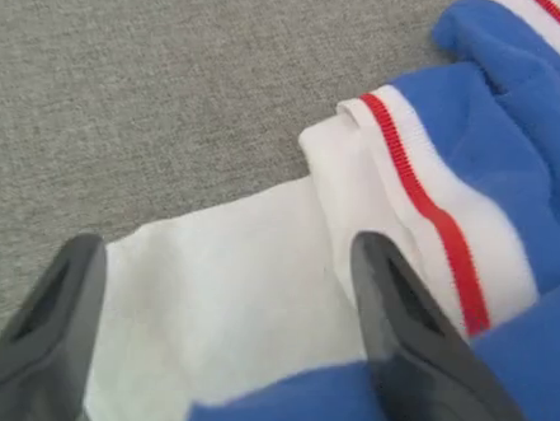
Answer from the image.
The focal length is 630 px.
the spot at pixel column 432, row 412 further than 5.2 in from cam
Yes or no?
No
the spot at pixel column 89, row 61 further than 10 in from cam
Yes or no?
No
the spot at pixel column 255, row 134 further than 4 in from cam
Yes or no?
Yes
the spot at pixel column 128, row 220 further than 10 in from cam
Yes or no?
No
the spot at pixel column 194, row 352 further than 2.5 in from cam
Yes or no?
Yes
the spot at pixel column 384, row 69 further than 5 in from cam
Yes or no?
Yes
